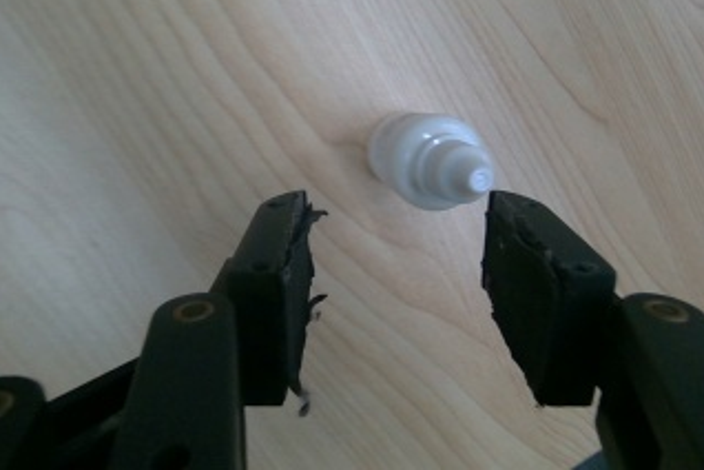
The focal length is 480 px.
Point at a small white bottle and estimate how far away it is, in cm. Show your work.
Pixel: (428, 154)
Endpoints: (430, 114), (430, 209)
Size in the image = 209 - 114 = 95 px
Physical size ≈ 2.9 cm
Distance = focal length · physical size / size in the image = 480 · 2.9 / 95 = 14.7 cm
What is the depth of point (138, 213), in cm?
18.7
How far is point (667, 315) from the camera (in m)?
0.067
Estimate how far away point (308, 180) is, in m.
0.194
